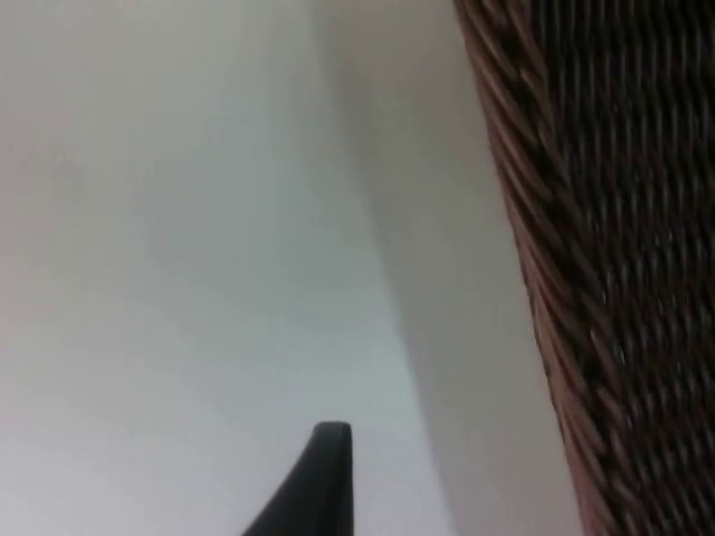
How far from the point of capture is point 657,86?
0.236m

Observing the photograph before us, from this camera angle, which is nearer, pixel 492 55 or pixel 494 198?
pixel 492 55

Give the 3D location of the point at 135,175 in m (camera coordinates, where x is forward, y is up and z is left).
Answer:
(0.205, 0.031, 0.067)

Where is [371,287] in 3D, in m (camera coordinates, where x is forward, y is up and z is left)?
(0.226, -0.002, -0.003)

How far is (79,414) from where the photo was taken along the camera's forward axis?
0.207 meters

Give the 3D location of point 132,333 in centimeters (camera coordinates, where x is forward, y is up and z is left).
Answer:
(20.7, -1.6, 6.9)

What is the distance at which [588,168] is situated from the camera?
0.234 meters

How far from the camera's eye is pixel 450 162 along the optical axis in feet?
0.750

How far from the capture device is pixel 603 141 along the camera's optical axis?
9.21 inches

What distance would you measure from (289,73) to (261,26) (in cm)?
1.6

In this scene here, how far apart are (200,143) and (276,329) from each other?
0.204ft

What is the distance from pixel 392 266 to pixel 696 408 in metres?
0.125

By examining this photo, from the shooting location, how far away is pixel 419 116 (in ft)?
0.738

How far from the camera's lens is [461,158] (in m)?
0.230

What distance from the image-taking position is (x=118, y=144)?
0.203 meters

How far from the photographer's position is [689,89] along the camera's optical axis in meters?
0.239

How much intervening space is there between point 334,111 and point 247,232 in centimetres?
4.8

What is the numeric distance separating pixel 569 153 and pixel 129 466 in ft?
0.570

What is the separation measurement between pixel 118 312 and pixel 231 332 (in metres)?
0.034
